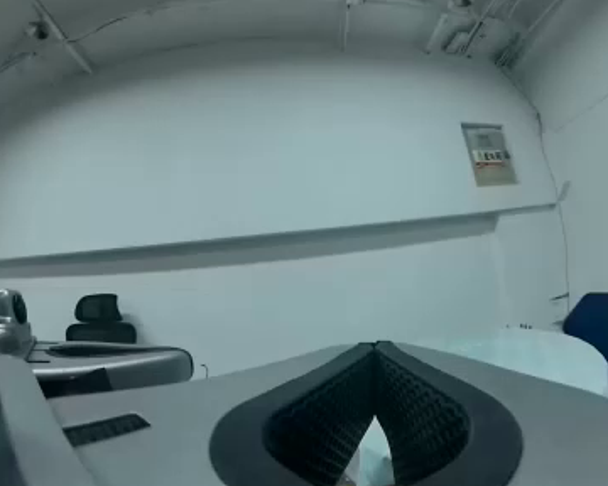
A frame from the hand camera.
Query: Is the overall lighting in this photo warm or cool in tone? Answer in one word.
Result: Cool
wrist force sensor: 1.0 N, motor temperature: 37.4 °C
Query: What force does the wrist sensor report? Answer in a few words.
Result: 1.0 N
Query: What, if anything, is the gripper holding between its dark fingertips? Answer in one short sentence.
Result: The gripper doesn't appear to be holding anything.
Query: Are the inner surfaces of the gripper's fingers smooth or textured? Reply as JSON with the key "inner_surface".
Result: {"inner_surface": "textured"}
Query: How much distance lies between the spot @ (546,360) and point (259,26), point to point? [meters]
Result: 2.52
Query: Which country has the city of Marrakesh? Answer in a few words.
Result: Morocco
